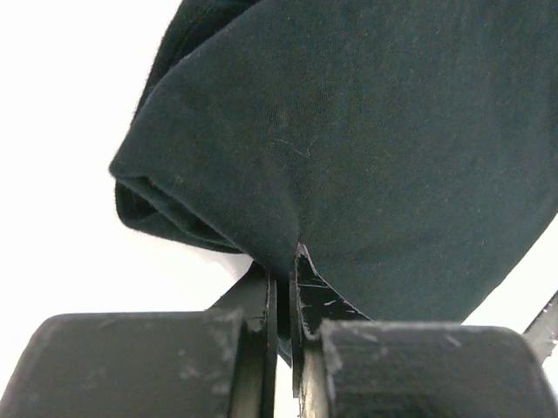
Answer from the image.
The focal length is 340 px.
**Depth reading at the spot at (279, 65), in centimeters?**
12.4 cm.

**What's the z-distance of the spot at (37, 77) from the camera, in centimeters?**
About 9.4 cm.

**I need the depth offset of the spot at (415, 281) relative to the spot at (140, 120), please. [centimeters]**
11.1 cm, approximately.

**the depth at the spot at (217, 160), in centimeters?**
I'd say 11.9 cm.

**Can you tell how far the spot at (221, 151) is from the camera, in centimeters?**
The spot at (221, 151) sits about 12.0 cm away.

**Would you say the spot at (73, 124) lies more than 20 cm from where the camera is?**
No.

